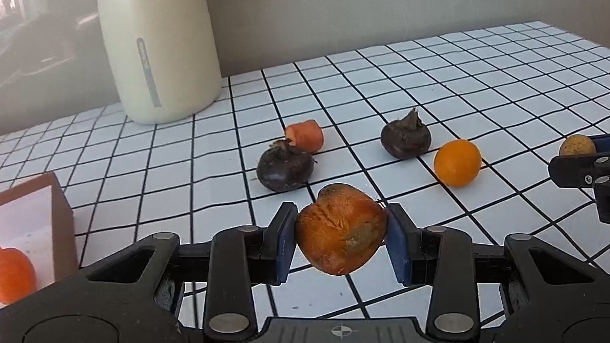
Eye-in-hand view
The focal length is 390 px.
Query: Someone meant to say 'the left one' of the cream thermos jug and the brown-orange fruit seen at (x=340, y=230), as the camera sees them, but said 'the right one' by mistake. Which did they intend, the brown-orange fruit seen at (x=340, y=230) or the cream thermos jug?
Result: the cream thermos jug
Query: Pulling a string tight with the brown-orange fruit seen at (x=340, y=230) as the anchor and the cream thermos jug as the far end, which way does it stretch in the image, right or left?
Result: left
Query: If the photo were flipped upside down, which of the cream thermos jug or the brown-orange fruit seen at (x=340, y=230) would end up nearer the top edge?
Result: the brown-orange fruit
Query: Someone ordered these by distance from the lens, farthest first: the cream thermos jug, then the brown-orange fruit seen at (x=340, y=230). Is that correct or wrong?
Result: correct
